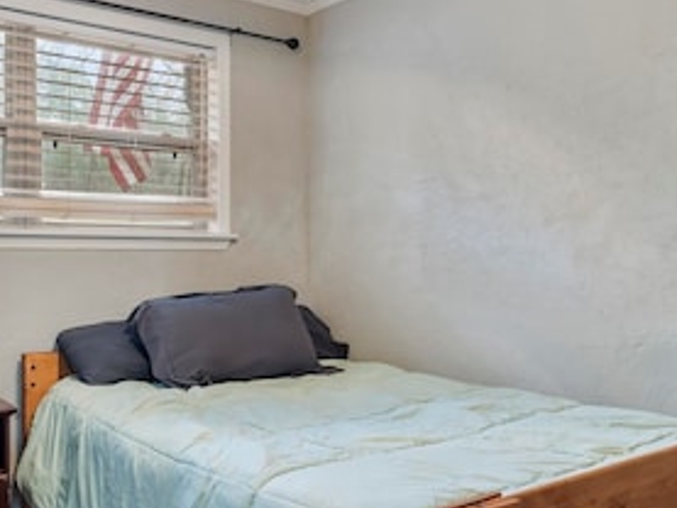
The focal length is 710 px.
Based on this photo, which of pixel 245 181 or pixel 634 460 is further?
pixel 245 181

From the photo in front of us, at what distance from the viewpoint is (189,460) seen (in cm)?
168

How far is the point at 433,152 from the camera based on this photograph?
2.98 m

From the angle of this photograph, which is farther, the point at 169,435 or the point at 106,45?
the point at 106,45

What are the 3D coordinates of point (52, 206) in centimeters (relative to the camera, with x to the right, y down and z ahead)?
(-112, -19, 265)

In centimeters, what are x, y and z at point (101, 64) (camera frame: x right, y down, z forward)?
(-99, -78, 286)

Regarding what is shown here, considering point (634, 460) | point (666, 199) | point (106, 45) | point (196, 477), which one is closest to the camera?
point (634, 460)

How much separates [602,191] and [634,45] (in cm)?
45

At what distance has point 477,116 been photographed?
9.29 ft

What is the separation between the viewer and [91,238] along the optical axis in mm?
2718

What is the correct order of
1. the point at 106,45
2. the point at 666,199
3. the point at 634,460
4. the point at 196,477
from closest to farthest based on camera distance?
the point at 634,460 → the point at 196,477 → the point at 666,199 → the point at 106,45

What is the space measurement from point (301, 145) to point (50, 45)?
1.29 metres

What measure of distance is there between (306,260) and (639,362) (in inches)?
62.3

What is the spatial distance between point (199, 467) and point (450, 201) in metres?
1.64

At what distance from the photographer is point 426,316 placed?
2.98 metres

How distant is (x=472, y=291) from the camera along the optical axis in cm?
283

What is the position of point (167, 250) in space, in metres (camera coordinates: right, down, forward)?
(-0.74, -0.02, 2.98)

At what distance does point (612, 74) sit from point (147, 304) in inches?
69.3

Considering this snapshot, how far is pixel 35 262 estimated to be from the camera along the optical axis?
2562 millimetres

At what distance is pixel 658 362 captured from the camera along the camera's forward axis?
235 cm

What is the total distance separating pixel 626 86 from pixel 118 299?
1939mm

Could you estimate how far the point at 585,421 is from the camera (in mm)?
2104

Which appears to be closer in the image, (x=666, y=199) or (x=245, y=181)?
(x=666, y=199)
